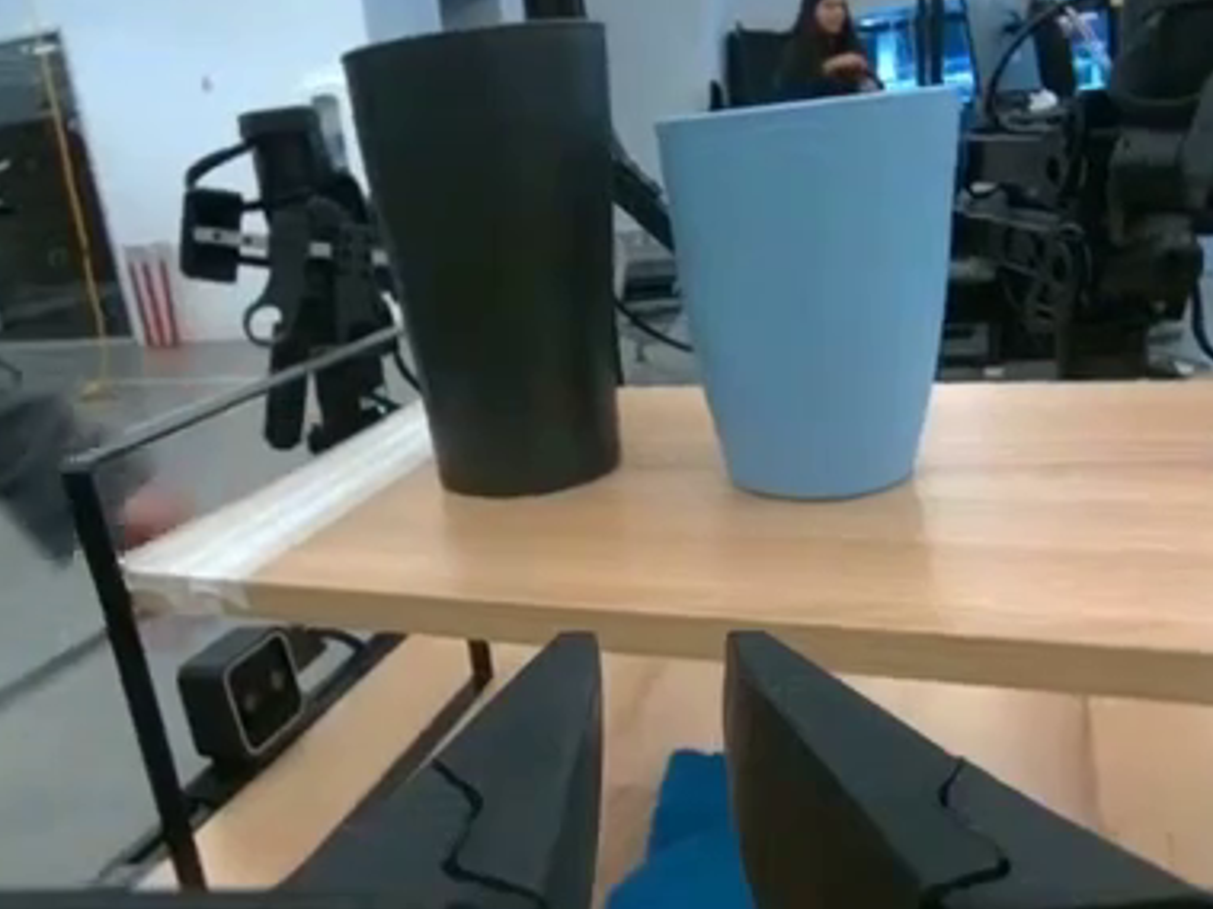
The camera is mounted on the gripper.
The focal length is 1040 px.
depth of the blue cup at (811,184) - 242 mm.
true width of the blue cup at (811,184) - 66 mm.
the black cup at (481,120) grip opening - 62 mm.
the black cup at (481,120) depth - 267 mm.
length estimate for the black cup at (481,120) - 127 mm.
